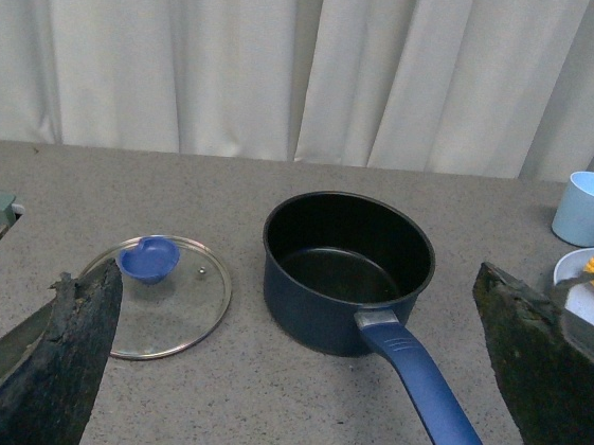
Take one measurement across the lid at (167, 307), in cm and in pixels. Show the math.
Real span ≈ 12.3 cm
Endpoints: (144, 238), (181, 349)
Apparent span = √((181 - 144)² + (349 - 238)²) = 117 px
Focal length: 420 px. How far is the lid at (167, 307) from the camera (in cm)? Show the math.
Distance from the camera = focal length × real span / apparent span = 420 × 12.3 / 117 = 44.2 cm
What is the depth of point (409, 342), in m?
0.312
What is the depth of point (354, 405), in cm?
36.6
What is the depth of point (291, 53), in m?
0.617
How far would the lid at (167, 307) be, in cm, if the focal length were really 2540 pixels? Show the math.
Distance from the camera = focal length × real span / apparent span = 2540 × 12.3 / 117 = 267.0 cm
